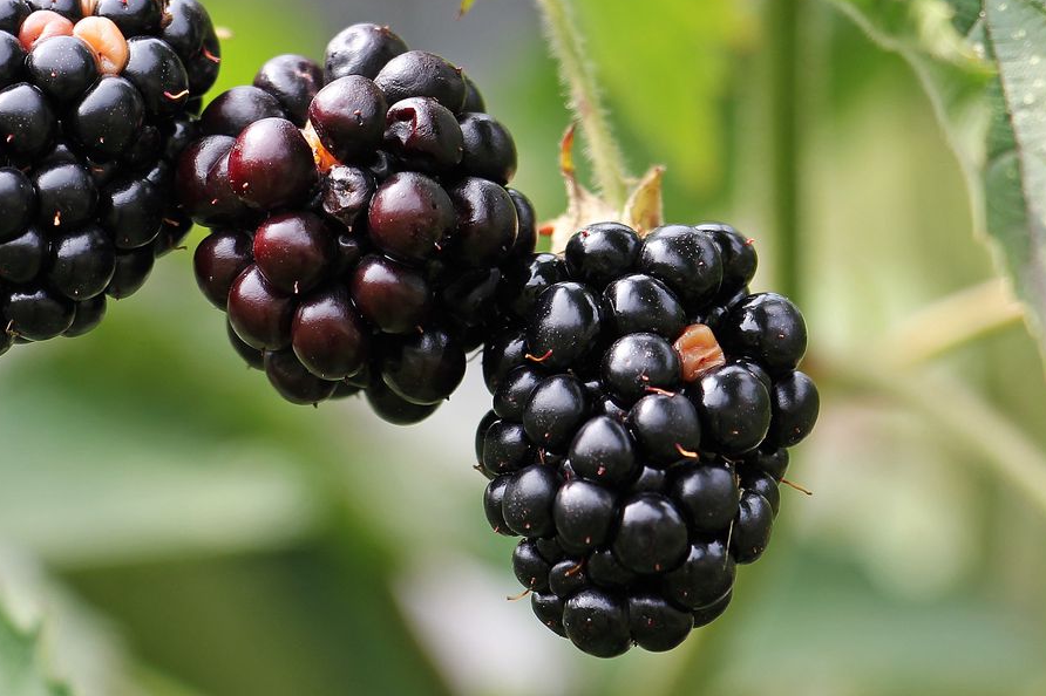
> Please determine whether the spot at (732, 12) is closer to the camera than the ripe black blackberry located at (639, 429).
no
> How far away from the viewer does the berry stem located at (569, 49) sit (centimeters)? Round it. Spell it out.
fifteen centimetres
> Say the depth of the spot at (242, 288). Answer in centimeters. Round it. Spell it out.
fourteen centimetres
